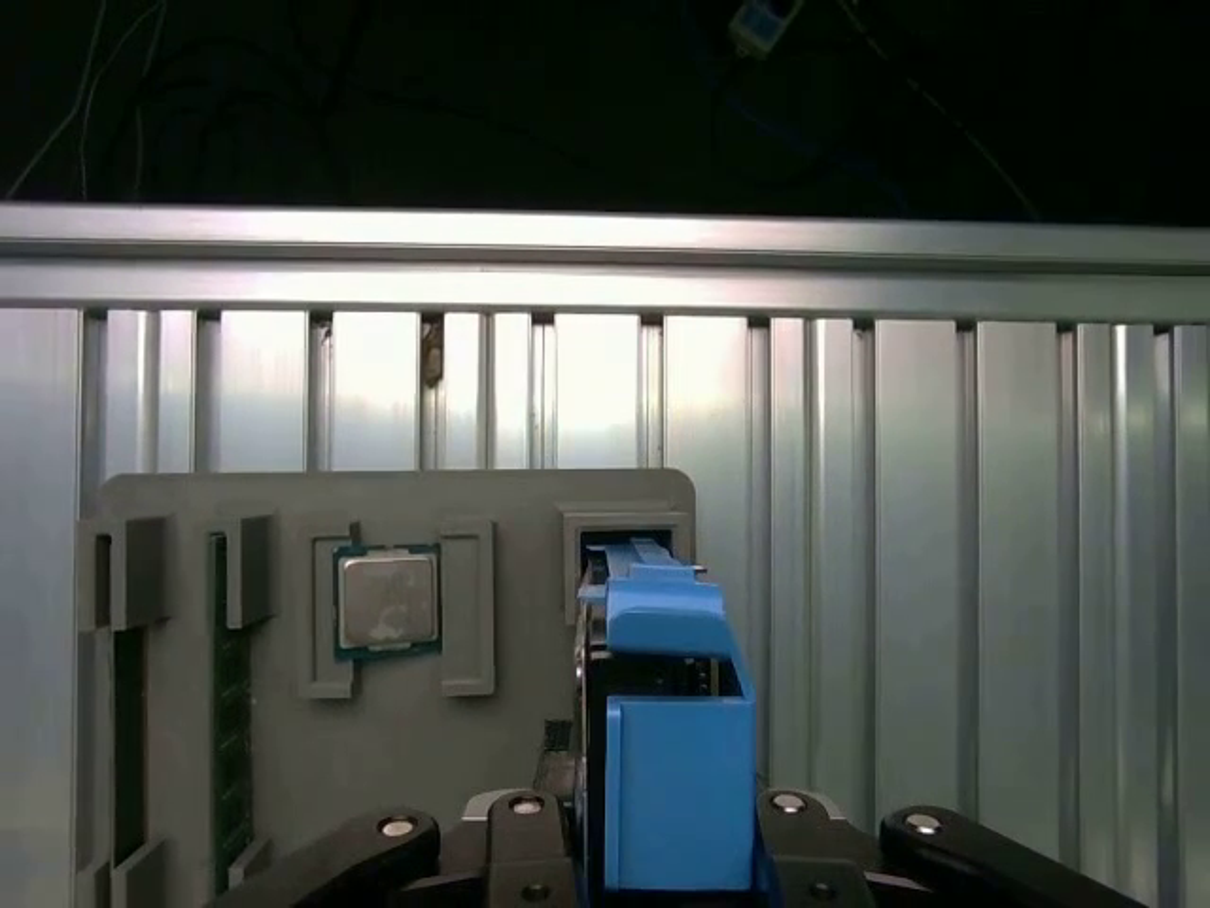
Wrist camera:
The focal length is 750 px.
<question>Looking at the processor chip near (384, 585), how wide is it, in cm? Round it.</question>
<answer>3 centimetres</answer>
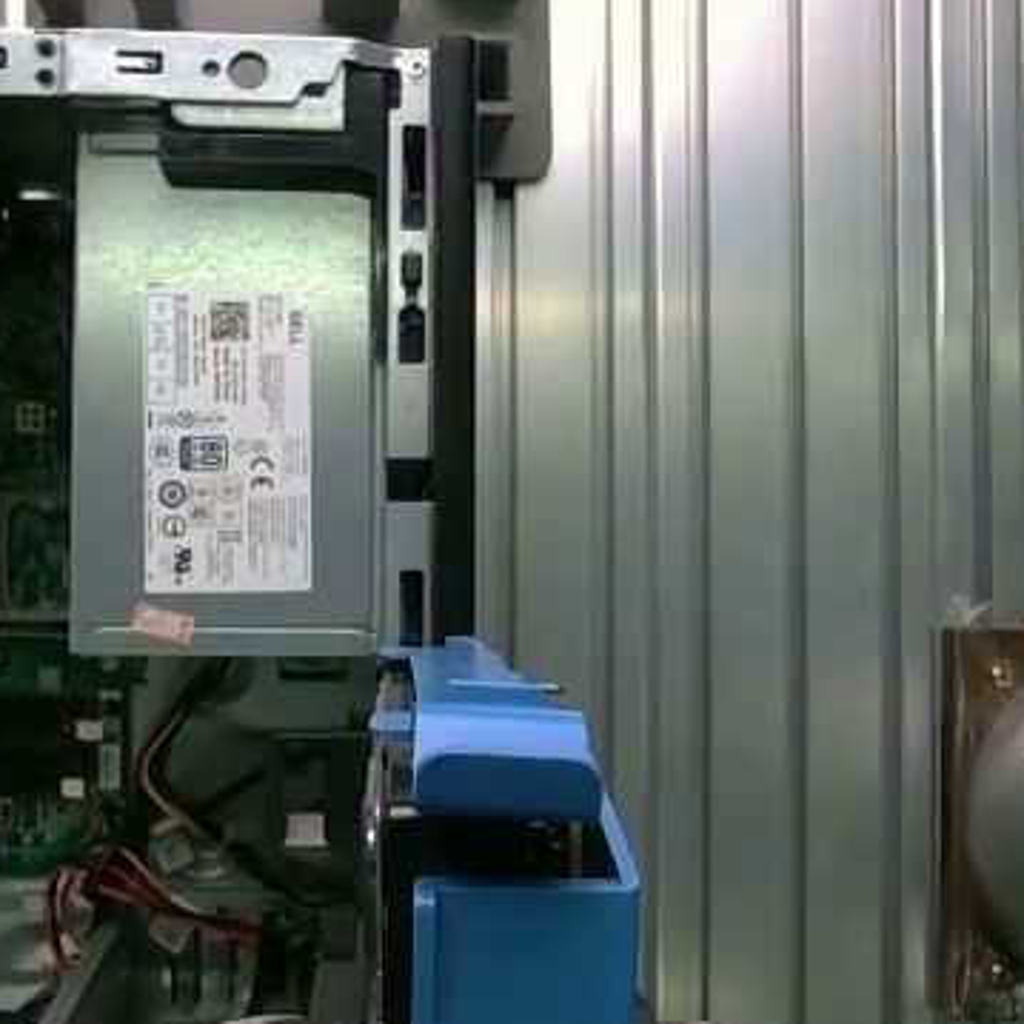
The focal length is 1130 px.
<question>Looking at the white sticker near (226, 369), how wide is it, in cm? Round it.</question>
<answer>4 centimetres</answer>
